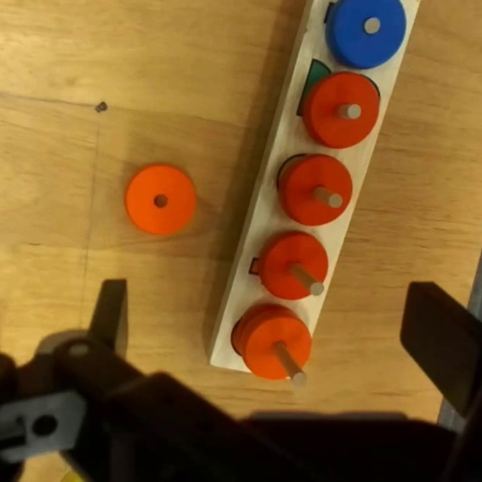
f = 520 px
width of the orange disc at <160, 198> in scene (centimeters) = 4
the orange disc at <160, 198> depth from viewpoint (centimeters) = 27
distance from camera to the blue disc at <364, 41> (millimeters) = 247
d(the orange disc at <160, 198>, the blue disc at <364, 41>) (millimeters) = 125
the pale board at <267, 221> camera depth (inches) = 11
